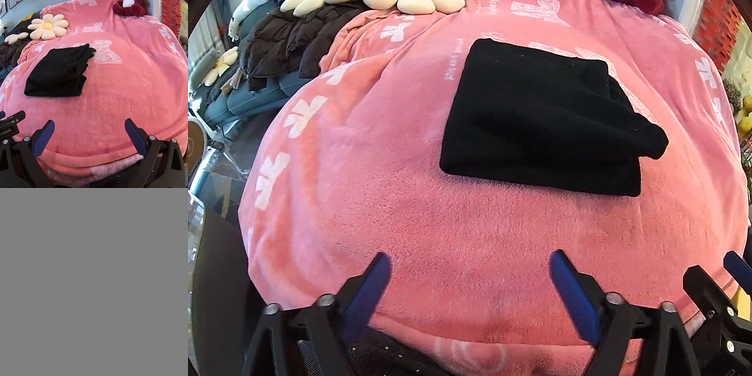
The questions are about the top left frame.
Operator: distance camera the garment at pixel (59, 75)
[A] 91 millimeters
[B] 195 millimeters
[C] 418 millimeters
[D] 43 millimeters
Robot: [B] 195 millimeters
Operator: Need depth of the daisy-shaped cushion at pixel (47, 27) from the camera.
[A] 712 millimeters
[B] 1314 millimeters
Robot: [A] 712 millimeters
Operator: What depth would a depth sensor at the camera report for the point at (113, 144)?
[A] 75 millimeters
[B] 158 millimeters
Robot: [B] 158 millimeters
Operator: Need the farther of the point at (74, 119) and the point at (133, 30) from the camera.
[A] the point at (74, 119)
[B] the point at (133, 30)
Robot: [B] the point at (133, 30)
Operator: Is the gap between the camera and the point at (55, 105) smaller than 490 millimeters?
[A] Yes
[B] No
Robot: [A] Yes
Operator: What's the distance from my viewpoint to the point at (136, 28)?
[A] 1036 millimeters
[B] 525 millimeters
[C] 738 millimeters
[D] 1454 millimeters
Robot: [B] 525 millimeters
